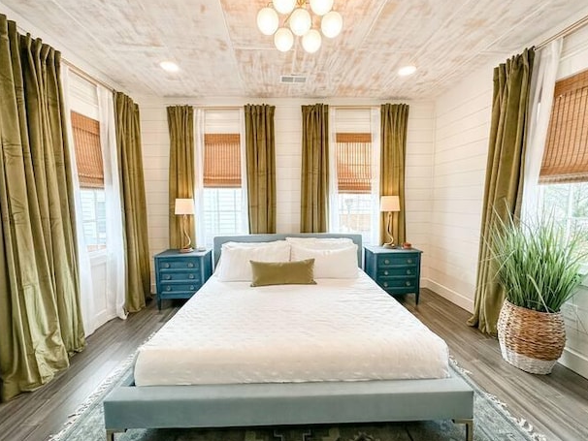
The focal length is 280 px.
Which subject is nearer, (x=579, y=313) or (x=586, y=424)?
(x=586, y=424)

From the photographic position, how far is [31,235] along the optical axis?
213 cm

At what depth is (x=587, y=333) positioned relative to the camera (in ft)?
7.40

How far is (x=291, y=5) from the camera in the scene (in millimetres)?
1587

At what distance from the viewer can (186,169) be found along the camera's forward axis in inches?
155

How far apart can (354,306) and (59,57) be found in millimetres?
3359

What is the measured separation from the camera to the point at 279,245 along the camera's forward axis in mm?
3366

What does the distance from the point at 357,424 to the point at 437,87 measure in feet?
12.7

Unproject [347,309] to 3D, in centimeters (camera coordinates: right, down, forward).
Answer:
(42, 70, 221)

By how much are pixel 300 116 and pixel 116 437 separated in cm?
384

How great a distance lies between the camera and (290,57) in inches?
113

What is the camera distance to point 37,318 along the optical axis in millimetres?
2161

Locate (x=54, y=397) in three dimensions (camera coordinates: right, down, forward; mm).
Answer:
(-1719, 1276, 2017)

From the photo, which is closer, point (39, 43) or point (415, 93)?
point (39, 43)

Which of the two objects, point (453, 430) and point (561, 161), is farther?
point (561, 161)

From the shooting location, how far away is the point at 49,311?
88.8 inches

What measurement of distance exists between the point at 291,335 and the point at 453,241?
294 centimetres

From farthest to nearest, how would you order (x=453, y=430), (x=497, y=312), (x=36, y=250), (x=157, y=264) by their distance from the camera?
(x=157, y=264) → (x=497, y=312) → (x=36, y=250) → (x=453, y=430)

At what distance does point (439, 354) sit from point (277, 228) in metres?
2.79

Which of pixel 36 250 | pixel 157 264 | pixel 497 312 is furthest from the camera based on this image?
pixel 157 264

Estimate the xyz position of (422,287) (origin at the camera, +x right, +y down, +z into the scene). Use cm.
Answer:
(199, 103, 438)

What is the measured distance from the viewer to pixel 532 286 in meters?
2.30

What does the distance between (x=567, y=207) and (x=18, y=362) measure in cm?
457
